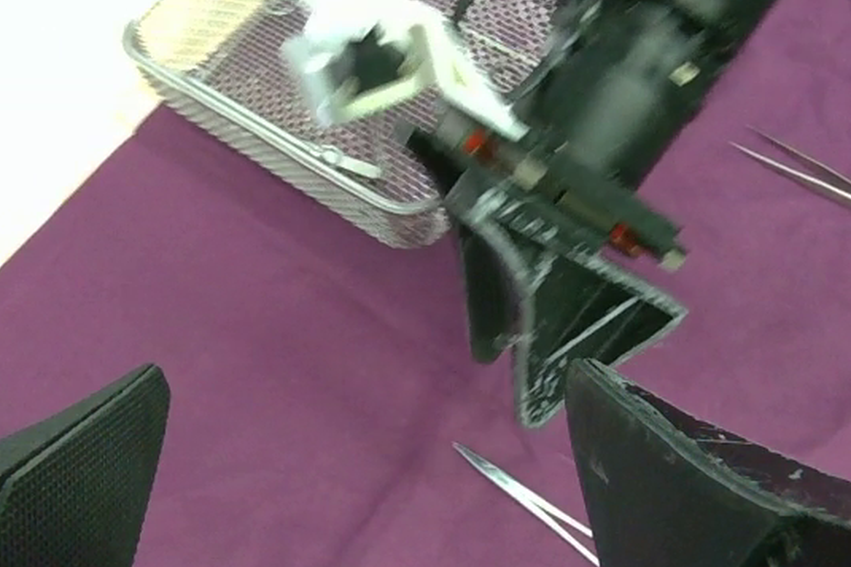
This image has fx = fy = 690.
Q1. For alignment with the cloth located at 338,555, would you move the gripper left or right?
A1. left

Q2. fingertips to the cloth located at 338,555, forward component along the gripper's pointing direction only (millimetres)? Leave out the unit.
A2. 48

